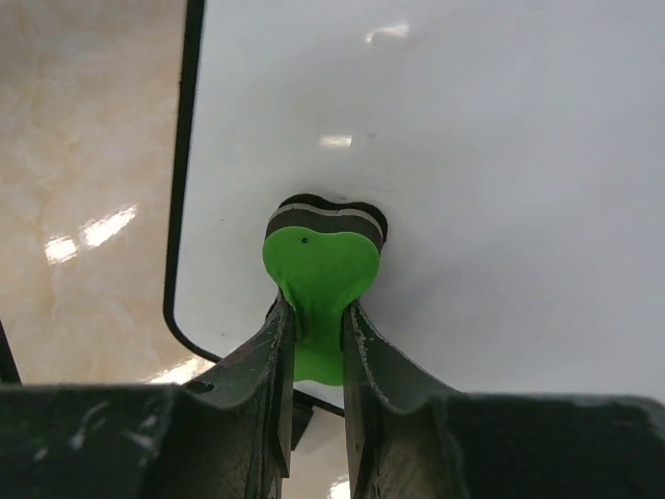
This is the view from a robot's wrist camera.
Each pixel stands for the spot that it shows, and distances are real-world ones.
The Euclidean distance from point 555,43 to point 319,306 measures four inches.
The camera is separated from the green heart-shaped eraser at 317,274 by five inches.
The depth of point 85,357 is nine inches.
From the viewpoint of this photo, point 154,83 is ten inches away.
